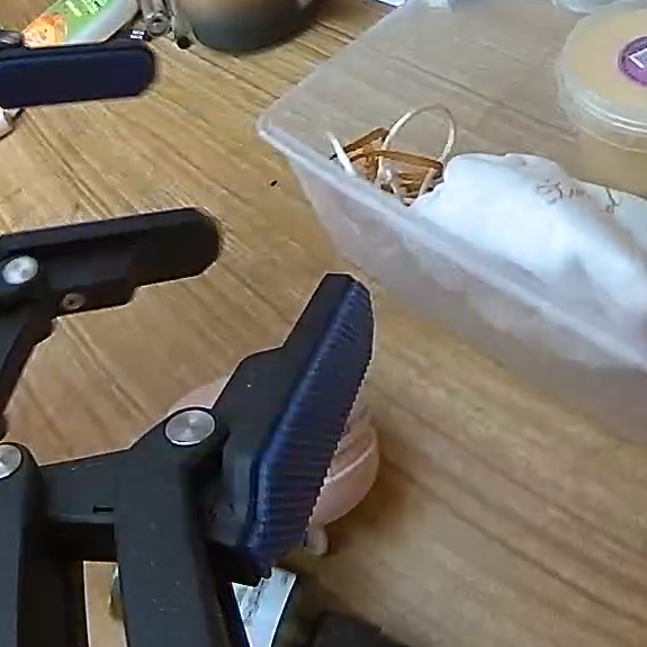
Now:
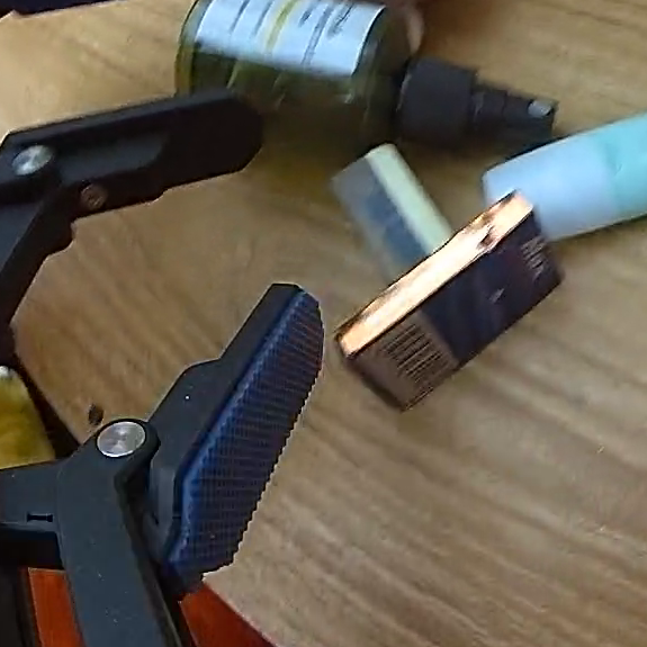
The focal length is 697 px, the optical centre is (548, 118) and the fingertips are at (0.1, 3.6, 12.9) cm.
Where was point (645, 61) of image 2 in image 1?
[544, 606]
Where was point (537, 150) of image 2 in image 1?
out of view
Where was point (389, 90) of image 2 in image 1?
[304, 636]
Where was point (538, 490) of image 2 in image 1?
out of view
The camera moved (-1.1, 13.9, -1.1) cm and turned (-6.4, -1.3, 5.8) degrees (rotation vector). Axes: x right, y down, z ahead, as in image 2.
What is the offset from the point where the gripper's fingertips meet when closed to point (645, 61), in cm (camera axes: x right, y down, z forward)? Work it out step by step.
Match in image 1: (544, 606)
Lens distortion: too large to triangulate
Estimated depth: about 19.3 cm
Right of the camera = (x - centre x) * depth / focal length = (645 - 548) * 19.3 / 697 = 2.7 cm
Down from the camera = (y - centre y) * depth / focal length = (61 - 118) * 19.3 / 697 = -1.6 cm
From the fingertips = (right, down, depth) - fingertips = (2.7, -1.6, 19.3) - (0.1, 3.6, 12.9) = (2.6, -5.2, 6.4) cm
Is that point where the fingertips would close? no
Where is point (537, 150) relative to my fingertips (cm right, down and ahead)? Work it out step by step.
Match in image 1: out of view, so can't triangulate
Estimated depth: about 16.4 cm
Right of the camera = (x - centre x) * depth / focal length = (537 - 548) * 16.4 / 697 = -0.3 cm
Down from the camera = (y - centre y) * depth / focal length = (150 - 118) * 16.4 / 697 = 0.8 cm
From the fingertips = (right, down, depth) - fingertips = (-0.3, 0.8, 16.4) - (0.1, 3.6, 12.9) = (-0.4, -2.8, 3.5) cm
Is that point where the fingertips would close? no
